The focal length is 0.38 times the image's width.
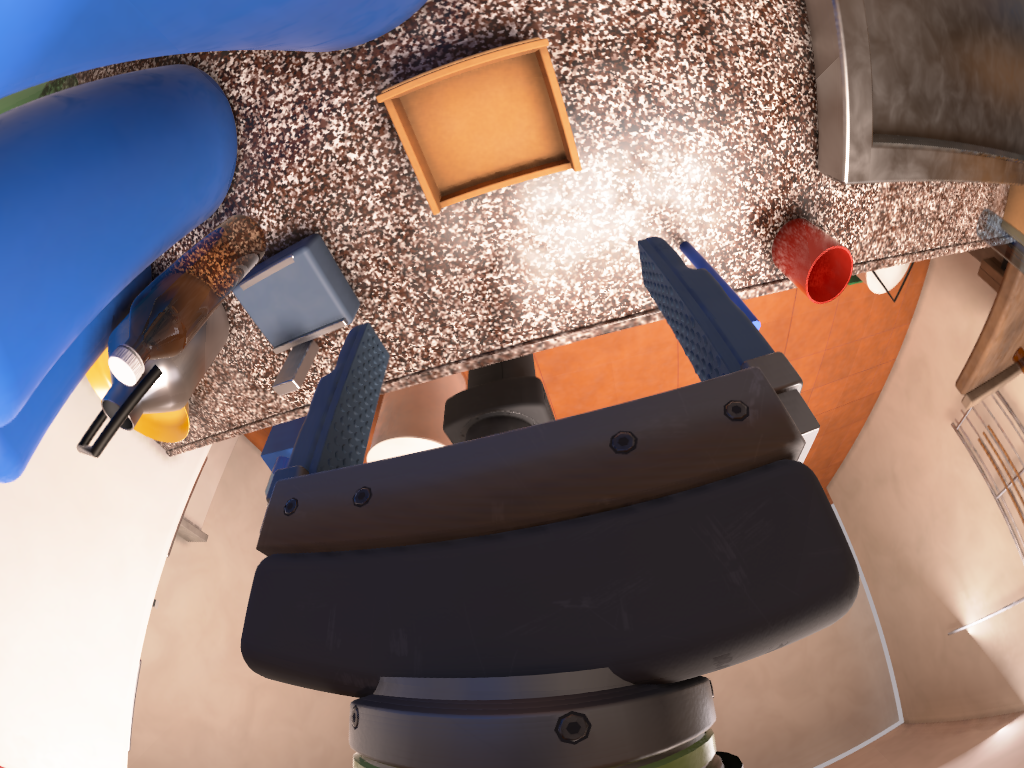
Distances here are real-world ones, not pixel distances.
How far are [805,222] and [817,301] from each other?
0.111 metres

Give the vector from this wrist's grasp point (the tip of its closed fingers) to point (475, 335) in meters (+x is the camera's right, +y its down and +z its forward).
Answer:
(-0.048, -0.035, 0.393)

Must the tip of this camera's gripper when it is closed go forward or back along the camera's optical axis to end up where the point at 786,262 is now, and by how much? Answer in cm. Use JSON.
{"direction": "forward", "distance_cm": 26.8}

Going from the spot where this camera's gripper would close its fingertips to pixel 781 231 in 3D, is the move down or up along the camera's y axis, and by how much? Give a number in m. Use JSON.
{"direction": "up", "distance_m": 0.176}

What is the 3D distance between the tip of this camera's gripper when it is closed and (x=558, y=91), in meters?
0.281

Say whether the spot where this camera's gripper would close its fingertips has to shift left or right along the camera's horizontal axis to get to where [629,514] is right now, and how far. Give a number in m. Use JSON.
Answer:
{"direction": "right", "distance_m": 0.021}

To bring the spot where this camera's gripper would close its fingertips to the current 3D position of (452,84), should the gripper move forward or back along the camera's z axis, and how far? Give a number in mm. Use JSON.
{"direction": "forward", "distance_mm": 158}

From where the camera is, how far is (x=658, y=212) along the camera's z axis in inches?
16.64

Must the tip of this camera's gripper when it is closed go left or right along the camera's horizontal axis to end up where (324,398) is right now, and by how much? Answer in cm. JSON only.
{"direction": "left", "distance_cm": 6.0}

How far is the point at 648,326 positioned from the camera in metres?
1.677

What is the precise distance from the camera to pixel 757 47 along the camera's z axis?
0.862 feet

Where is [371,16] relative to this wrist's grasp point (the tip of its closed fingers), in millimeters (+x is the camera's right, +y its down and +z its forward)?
(-107, -257, 46)

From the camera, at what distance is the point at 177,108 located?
0.679 ft

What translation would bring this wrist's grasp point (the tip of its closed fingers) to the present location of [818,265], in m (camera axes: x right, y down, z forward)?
(0.454, -0.141, 0.283)

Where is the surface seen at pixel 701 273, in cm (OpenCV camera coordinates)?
(5.9, -3.4, 10.8)

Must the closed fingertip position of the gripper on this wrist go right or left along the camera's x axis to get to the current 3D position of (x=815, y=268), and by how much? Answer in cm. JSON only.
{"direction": "right", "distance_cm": 45.1}

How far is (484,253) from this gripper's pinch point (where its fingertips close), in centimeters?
33.3

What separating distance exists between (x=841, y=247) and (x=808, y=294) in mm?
80

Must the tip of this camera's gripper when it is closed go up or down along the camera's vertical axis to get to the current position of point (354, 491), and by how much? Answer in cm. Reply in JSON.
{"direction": "down", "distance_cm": 5.5}

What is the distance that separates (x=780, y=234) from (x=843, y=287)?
11.7 cm
